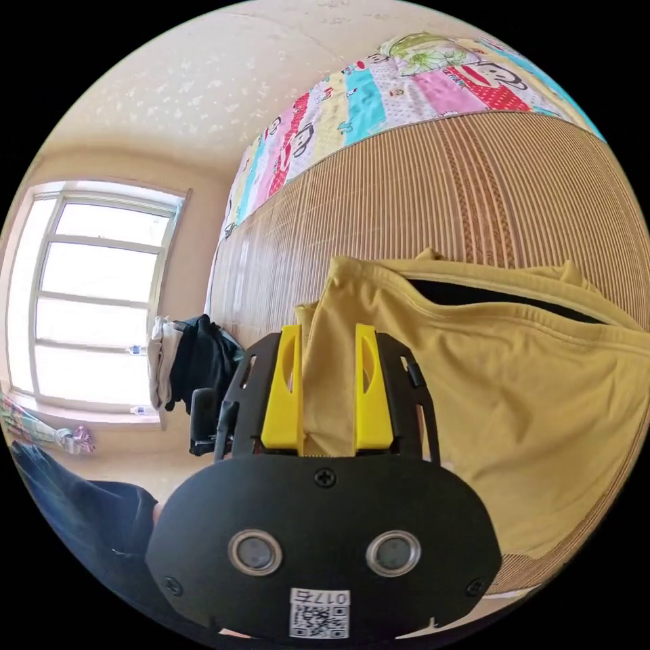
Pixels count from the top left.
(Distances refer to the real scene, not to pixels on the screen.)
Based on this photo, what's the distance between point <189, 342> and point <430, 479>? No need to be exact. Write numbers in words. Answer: seventy-three centimetres
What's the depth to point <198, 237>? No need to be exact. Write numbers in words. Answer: one hundred twelve centimetres
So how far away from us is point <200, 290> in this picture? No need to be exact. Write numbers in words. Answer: one hundred eighteen centimetres
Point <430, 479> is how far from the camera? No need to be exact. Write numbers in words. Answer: four centimetres
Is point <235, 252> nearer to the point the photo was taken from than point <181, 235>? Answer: yes
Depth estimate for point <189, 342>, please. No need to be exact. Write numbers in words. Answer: fifty-seven centimetres
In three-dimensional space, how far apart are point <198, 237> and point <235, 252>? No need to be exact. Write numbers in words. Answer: eighty-five centimetres
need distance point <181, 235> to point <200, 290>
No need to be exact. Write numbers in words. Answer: forty-five centimetres
